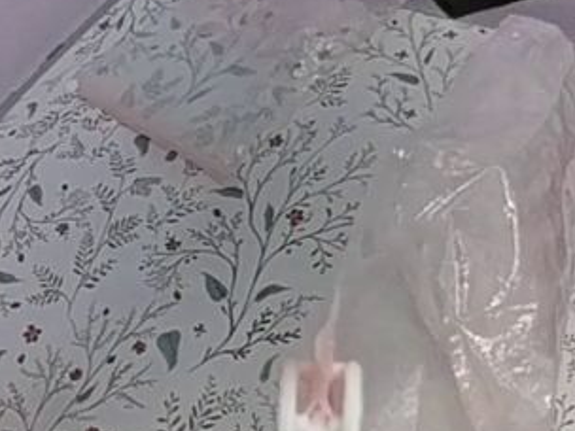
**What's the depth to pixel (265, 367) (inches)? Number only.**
18.1

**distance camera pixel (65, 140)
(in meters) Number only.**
0.641

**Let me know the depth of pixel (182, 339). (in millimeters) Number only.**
485

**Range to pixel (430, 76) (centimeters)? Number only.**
61.8

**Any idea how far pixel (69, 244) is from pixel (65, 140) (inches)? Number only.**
5.4

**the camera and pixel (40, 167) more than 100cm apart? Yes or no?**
no

